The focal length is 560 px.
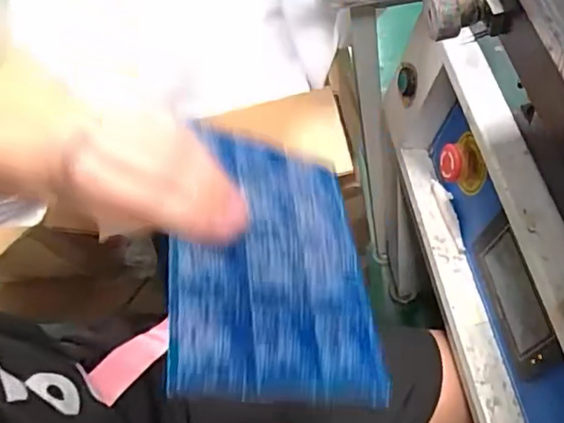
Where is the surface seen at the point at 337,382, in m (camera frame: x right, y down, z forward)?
(0.035, 0.099, 0.336)

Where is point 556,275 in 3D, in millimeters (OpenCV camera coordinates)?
(202, 47, 386)

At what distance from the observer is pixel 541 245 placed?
40.1 cm

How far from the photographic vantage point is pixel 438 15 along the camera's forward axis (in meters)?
0.332

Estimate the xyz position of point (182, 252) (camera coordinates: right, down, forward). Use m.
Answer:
(-0.052, 0.021, 0.331)

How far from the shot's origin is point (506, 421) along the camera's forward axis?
0.483m

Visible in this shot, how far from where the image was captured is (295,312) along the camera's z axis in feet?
1.157

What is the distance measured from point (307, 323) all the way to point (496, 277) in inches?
9.42

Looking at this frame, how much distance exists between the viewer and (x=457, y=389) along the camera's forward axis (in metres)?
0.596

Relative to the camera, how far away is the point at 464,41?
20.58 inches

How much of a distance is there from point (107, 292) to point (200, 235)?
731mm

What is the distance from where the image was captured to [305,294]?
0.364m

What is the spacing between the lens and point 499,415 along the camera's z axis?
1.595 feet

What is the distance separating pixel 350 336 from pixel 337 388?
1.40 inches

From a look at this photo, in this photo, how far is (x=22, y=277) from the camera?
102.1 centimetres
